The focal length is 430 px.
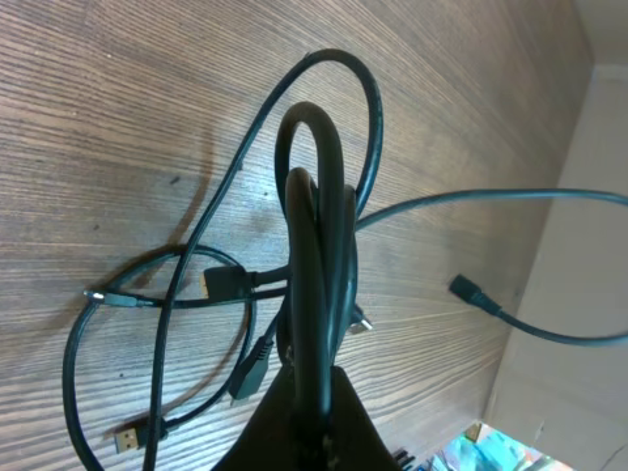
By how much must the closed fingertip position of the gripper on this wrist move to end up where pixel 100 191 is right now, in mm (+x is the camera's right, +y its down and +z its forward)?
(-110, -57, 124)

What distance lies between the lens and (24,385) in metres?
0.22

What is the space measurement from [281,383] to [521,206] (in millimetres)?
747

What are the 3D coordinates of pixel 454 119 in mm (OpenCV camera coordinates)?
(158, -130, 476)

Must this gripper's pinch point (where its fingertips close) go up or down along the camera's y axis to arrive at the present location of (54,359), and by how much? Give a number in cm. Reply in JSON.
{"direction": "down", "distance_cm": 3.2}

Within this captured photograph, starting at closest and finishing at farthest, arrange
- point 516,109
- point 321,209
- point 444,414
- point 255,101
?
1. point 321,209
2. point 255,101
3. point 516,109
4. point 444,414

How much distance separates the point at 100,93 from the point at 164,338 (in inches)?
5.70

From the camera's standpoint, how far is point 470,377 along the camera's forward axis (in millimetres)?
786

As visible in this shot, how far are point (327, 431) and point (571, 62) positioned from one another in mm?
854

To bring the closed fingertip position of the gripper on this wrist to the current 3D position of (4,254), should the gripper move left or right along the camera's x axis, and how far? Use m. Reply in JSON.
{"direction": "left", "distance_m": 0.143}

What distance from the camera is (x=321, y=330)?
7.4 cm

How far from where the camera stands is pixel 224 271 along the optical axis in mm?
286

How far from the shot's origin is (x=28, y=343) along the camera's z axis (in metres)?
0.21

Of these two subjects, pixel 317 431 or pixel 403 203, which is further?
pixel 403 203

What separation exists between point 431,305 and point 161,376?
0.39 metres

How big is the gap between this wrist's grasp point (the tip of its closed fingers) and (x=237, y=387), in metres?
0.24

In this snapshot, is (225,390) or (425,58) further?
(425,58)

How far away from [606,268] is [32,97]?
0.93 metres

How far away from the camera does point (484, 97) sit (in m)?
0.52

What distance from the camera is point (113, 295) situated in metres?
0.23

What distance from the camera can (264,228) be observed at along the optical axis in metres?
0.31

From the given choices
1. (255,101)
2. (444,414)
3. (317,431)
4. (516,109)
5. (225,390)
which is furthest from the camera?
(444,414)

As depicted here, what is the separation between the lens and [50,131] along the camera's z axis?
7.70 inches

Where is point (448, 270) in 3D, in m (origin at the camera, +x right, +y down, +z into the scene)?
(0.181, 0.047, 0.572)

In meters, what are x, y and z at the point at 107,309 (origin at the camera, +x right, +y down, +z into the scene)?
(-0.116, 0.042, 0.238)

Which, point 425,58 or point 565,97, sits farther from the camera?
point 565,97

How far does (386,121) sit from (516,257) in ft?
1.74
